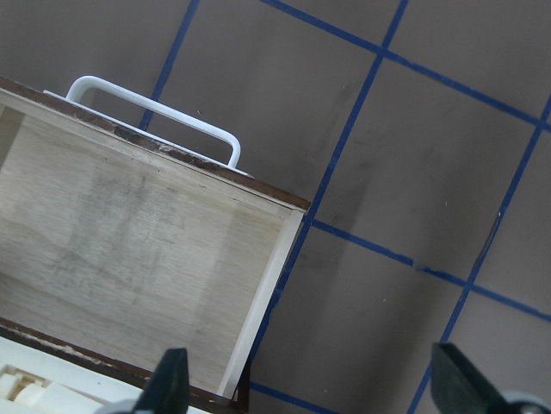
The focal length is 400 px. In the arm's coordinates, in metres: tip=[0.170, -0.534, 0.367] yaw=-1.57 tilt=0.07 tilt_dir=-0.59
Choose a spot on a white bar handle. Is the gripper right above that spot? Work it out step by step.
White bar handle: pixel (83, 84)
Going straight down, the gripper lands at: (282, 262)
Offset right in the picture ≈ -0.181 m
Offset up in the picture ≈ 0.169 m
Picture right, in the arm's axes = (cos(yaw), sin(yaw)) = (cos(-1.57), sin(-1.57)) = (0.001, -1.000)
Picture up, in the arm's axes = (-sin(yaw), cos(yaw)) = (1.000, 0.001)
Move = offset right × picture right + offset up × picture up = -0.181 × (0.001, -1.000) + 0.169 × (1.000, 0.001) = (0.169, 0.181) m
Target = tip + move = (0.170, -0.534) + (0.169, 0.181) = (0.339, -0.353) m
Length of the move = √(0.169² + 0.181²) = 0.248 m
Lined up (within 0.02 m)? 0.248 ≥ 0.02, so no
